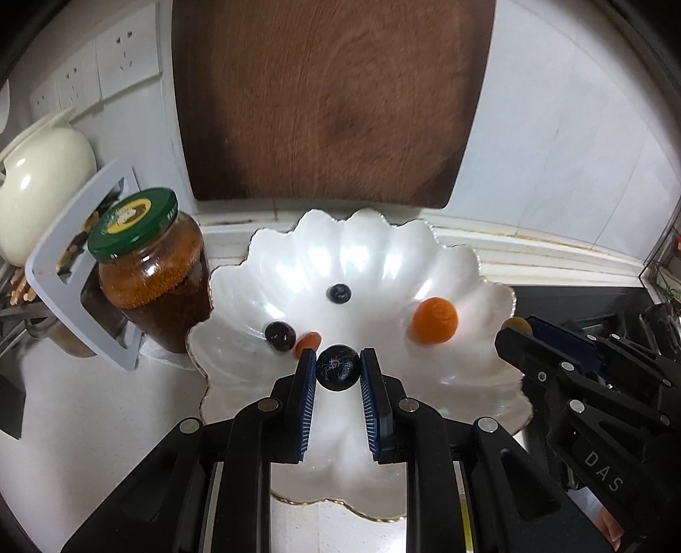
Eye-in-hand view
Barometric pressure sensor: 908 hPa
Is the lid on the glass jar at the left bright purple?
No, the jar's lid is green with a yellow design on it.
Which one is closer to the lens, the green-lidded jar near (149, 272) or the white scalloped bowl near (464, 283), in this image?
green-lidded jar
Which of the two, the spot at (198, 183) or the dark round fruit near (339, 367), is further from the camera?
spot at (198, 183)
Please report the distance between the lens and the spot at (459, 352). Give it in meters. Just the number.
0.237
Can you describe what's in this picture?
A black gripper holds a dark round item over a white scalloped bowl containing small dark and orange round items, with a jar to the left and a brown wooden board behind.
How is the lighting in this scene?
Bright, with shiny reflections on the bowl
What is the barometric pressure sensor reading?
908 hPa
